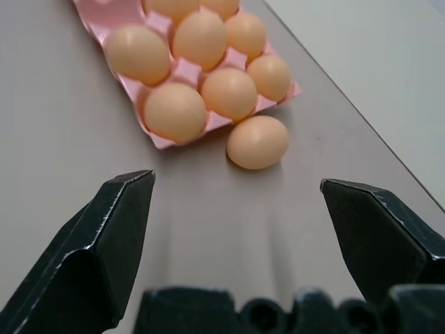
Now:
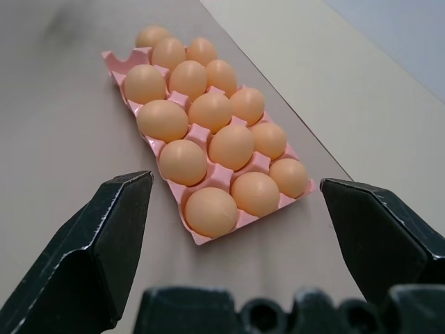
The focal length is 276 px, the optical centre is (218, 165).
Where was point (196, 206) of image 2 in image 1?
[155, 104]
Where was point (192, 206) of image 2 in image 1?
[151, 105]
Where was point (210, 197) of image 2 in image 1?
[172, 93]
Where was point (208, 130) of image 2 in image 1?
[171, 20]
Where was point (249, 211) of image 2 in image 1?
[221, 112]
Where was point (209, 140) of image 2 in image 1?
[172, 33]
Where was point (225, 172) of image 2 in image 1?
[192, 68]
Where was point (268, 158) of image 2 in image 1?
[244, 56]
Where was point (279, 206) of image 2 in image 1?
[256, 108]
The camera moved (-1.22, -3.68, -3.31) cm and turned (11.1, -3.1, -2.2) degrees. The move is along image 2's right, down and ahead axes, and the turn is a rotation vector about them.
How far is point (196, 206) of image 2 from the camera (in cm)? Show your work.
Same point in image 1: (155, 104)
Lens distortion: small
Corrected for the turn = (155, 104) rotated by (-11.1, 3.1, 2.2) degrees = (173, 157)
Parallax in y = 157 - 206 = -49 px
Pixels from centre = 157 - 165 = -8 px
Depth = (focal length · move down - pixels from centre · move ahead) / parallax = (276 · (-3.68) - (-8) · (-3.31)) / (-49) = (-1015.68 - 26.48) / (-49) = -1042.16 / (-49) = 21.3 cm
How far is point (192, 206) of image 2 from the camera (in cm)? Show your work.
Same point in image 1: (151, 105)
Lens distortion: small
Corrected for the turn = (151, 105) rotated by (-11.1, 3.1, 2.2) degrees = (169, 158)
Parallax in y = 158 - 206 = -48 px
Pixels from centre = 158 - 165 = -7 px
Depth = (focal length · move down - pixels from centre · move ahead) / parallax = (276 · (-3.68) - (-7) · (-3.31)) / (-48) = (-1015.68 - 23.17) / (-48) = -1038.85 / (-48) = 21.6 cm
